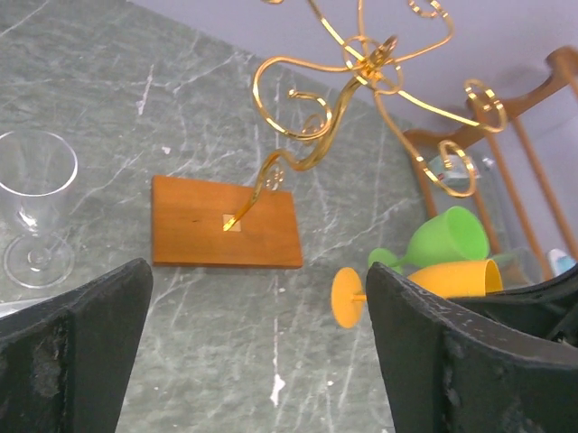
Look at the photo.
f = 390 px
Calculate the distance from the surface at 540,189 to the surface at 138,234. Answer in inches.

I get 28.6 in.

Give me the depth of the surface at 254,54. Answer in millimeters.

732 mm, roughly.

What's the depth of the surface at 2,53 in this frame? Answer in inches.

About 19.1 in from the camera.

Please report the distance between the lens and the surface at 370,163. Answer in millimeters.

I'd say 771 mm.

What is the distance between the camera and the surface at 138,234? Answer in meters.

The surface at 138,234 sits about 0.481 m away.

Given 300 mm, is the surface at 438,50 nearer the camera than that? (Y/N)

N.

